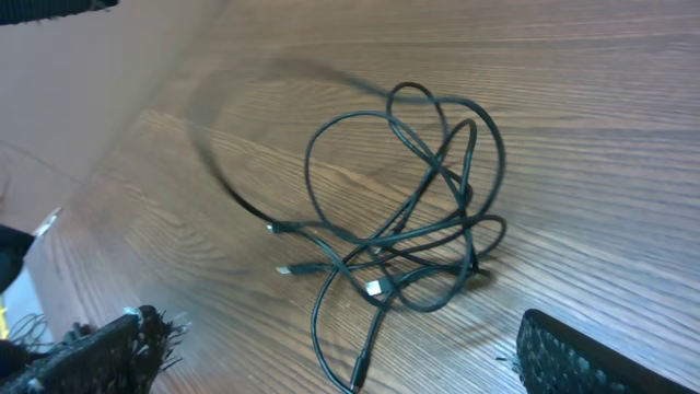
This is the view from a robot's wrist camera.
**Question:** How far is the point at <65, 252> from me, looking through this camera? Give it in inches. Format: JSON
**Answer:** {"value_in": 27.2}

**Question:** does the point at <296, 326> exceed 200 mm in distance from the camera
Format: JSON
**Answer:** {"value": true}

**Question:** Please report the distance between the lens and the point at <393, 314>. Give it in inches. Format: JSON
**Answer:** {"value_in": 12.5}

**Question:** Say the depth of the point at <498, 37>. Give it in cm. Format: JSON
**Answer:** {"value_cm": 42.1}

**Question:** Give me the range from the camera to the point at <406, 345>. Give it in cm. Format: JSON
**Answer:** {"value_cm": 29.9}

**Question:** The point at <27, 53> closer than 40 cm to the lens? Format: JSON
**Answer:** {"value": false}

